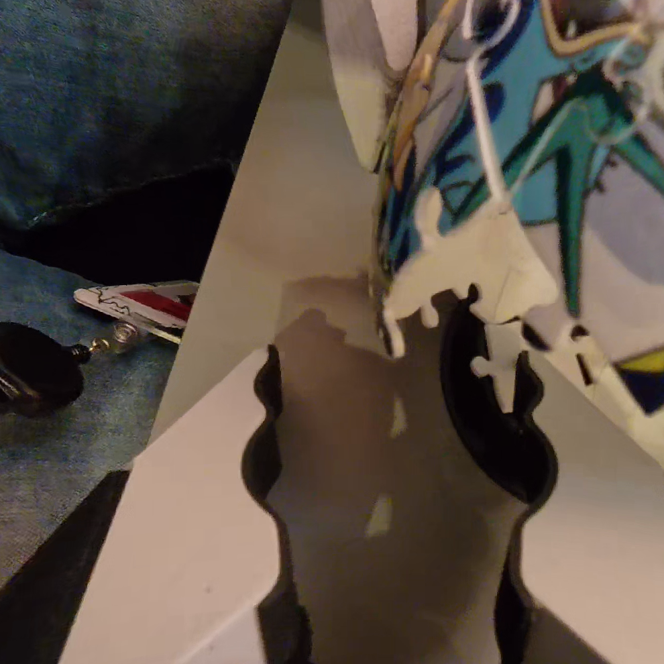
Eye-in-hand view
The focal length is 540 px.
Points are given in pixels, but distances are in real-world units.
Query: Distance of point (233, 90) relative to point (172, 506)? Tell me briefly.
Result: Best guess: 27.3 centimeters.
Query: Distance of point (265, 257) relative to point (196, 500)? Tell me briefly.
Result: Best guess: 10.9 centimeters.
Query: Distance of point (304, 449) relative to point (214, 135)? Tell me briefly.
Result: Best guess: 22.9 centimeters.
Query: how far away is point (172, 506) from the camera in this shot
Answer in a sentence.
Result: It's 8.5 centimeters away.
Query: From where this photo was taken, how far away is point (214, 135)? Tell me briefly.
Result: 32.9 centimeters from the camera.
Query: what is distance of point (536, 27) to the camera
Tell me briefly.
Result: Approximately 6.2 centimeters.
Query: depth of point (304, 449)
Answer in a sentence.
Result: It's 15.5 centimeters away.
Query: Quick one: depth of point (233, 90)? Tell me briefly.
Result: About 31.2 centimeters from the camera.
